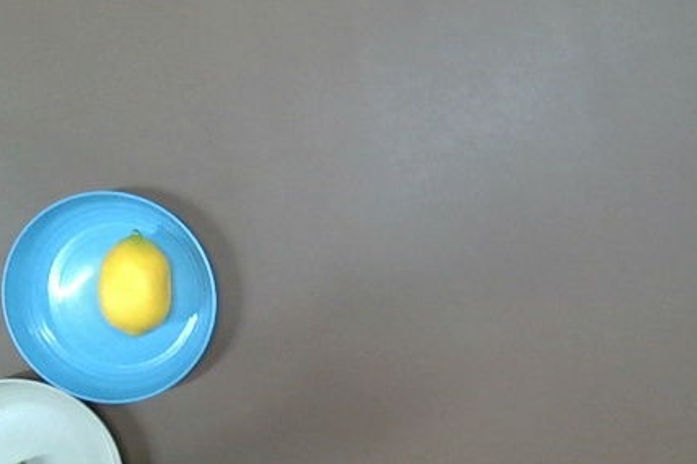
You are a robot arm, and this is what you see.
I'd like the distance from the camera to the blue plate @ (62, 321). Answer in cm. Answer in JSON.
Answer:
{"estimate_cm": 59.6}
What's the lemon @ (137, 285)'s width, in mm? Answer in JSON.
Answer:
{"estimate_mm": 59}
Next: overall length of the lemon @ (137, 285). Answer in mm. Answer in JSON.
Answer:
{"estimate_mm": 91}
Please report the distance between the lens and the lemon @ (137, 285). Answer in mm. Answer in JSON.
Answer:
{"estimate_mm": 540}
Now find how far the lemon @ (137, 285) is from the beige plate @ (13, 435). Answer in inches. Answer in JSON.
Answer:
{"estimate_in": 8.8}
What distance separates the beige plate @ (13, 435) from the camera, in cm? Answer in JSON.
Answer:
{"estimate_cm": 61.2}
